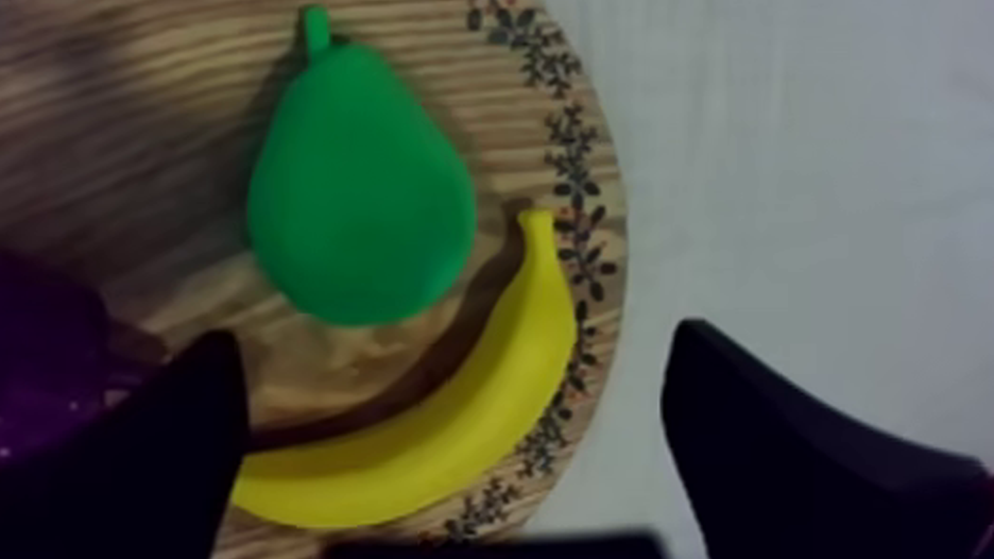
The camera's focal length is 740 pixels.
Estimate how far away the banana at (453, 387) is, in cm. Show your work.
Physical size: about 13.6 cm
Edges: (297, 527), (567, 287)
Size in the image = sqrt((567 - 297)^2 + (527 - 287)^2) = 361 px
Depth = focal length * physical size / size in the image = 740 * 13.6 / 361 = 27.9 cm
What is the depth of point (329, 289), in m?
0.21
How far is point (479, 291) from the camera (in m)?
0.29
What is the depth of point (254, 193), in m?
0.22
